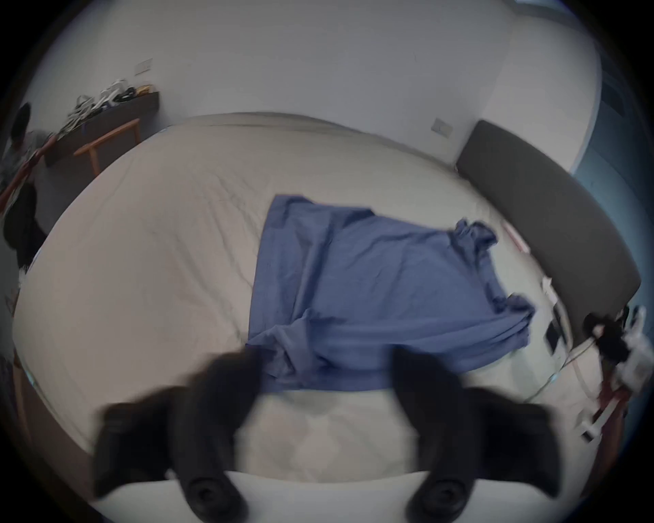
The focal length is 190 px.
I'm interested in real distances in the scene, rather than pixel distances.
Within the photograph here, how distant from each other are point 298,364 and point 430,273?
28.6 cm

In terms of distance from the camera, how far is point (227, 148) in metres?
0.504

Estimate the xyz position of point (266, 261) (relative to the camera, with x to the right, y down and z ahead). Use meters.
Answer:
(-0.086, -0.001, 0.266)

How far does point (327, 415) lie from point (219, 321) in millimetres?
157

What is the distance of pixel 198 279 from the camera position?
0.728 ft

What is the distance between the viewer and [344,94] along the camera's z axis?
87.1 cm

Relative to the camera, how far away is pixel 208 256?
0.248 m

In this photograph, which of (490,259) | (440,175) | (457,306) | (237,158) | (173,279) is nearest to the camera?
(173,279)

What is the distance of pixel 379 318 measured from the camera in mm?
248

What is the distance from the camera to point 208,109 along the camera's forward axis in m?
0.821

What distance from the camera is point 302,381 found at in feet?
0.554

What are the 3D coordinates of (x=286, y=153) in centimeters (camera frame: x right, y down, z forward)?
(-12.9, -34.3, 54.1)

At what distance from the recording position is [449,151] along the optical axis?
3.696 ft

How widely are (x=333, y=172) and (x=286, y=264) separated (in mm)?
361

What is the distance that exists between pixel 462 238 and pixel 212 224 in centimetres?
55.0

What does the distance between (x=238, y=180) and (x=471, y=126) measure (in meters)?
1.625

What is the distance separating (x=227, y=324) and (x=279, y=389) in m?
0.093

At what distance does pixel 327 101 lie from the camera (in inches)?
35.64

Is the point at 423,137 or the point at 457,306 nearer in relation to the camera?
the point at 457,306

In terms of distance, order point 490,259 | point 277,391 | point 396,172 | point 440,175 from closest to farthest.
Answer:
point 277,391, point 490,259, point 396,172, point 440,175

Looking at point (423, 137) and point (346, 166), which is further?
point (423, 137)

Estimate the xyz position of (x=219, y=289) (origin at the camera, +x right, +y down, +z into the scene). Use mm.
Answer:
(-138, 35, 222)

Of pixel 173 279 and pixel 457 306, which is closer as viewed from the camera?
pixel 173 279
